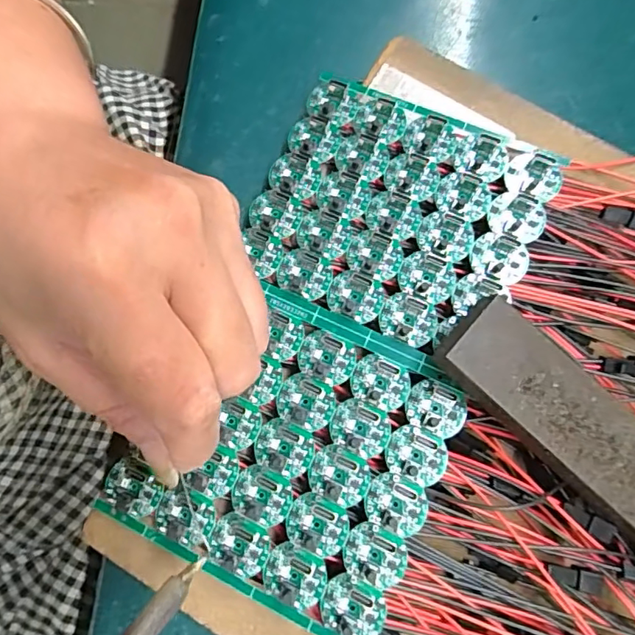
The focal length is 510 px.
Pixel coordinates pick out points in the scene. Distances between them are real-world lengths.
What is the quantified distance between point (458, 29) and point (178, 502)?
240mm

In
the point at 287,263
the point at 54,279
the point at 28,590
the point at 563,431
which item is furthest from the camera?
the point at 28,590

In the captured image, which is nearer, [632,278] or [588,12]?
[632,278]

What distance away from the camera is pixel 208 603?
190 mm

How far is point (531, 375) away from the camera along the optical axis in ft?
0.579

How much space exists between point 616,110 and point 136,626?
0.925 ft

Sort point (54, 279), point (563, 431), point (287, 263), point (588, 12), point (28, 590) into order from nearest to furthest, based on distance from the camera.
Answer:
1. point (54, 279)
2. point (563, 431)
3. point (287, 263)
4. point (588, 12)
5. point (28, 590)

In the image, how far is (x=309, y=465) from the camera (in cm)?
18.8

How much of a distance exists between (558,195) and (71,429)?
29.4 centimetres

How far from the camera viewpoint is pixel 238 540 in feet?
0.597

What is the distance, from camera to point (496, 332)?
17.6 centimetres

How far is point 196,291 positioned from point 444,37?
188mm

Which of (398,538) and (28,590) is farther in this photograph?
(28,590)

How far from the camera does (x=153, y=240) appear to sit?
12.2cm

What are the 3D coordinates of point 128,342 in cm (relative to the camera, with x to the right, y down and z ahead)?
(-4.5, 0.6, 12.0)

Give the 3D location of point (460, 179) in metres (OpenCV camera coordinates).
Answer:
(0.057, -0.056, 0.210)

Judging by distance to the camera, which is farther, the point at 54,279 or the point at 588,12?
the point at 588,12

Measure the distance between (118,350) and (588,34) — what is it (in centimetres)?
25.8

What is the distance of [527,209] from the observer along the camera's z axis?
20.7cm

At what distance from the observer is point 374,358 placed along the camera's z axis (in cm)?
19.7

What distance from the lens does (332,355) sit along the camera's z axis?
196mm

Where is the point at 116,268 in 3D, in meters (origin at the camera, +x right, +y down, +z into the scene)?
(-0.047, -0.011, 0.116)

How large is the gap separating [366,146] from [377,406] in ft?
0.348
